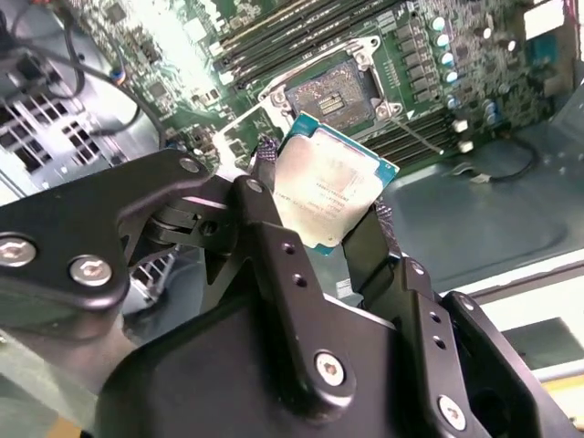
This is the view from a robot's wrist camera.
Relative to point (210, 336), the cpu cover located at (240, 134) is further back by 25.0 cm.
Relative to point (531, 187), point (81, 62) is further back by 4.3 cm.
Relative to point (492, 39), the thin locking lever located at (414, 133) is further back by 4.1 cm.
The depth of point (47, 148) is 27.6 cm.
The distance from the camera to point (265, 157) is 13.3 cm.
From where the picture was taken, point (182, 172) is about 9.9 cm away.
